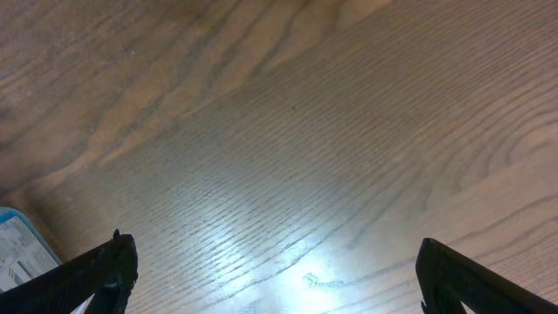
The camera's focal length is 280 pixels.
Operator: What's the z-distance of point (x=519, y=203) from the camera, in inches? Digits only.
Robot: 10.3
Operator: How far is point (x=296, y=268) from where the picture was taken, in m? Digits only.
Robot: 0.260
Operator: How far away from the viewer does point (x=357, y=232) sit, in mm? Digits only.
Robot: 256
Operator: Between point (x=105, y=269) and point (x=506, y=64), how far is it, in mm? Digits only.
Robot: 305
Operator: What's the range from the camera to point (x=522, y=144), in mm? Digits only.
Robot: 249
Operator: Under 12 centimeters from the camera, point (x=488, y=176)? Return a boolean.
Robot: false
